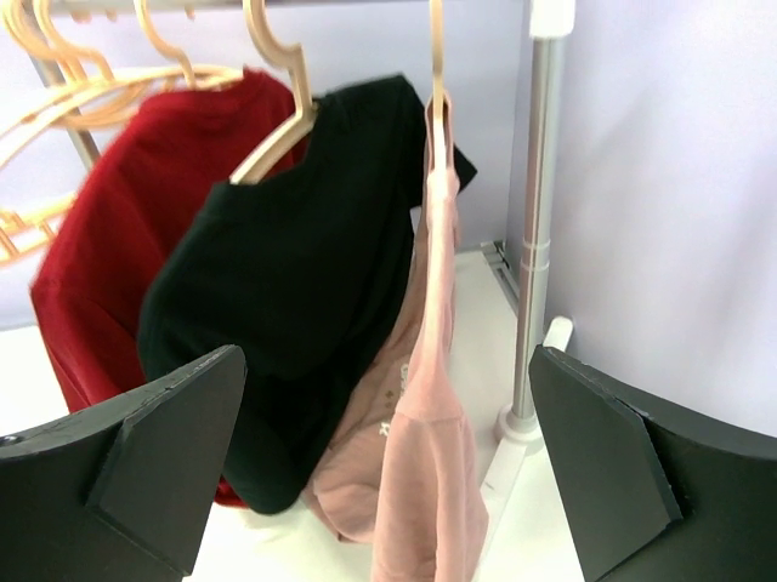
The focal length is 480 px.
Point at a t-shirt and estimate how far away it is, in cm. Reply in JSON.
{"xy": [187, 138], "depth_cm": 38.5}
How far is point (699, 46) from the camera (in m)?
0.36
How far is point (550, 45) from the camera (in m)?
0.28
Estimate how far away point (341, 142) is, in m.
0.43
